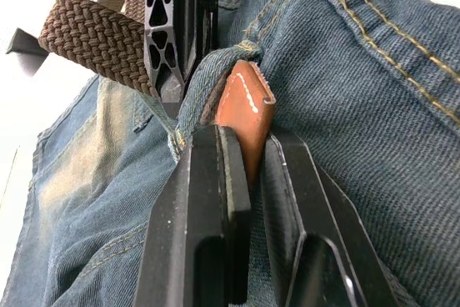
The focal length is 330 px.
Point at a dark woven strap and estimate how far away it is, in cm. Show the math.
Position in the image: (91, 35)
Endpoints: (92, 69), (118, 14)
Size in the image = √((118 − 92)² + (69 − 14)²) = 61 px
True size ≈ 3.0 cm
Distance = focal length × true size ÷ size in the image = 330 × 3.0 ÷ 61 = 16.2 cm
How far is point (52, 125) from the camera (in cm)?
43.0
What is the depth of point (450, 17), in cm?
8.6
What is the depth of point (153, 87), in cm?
14.4
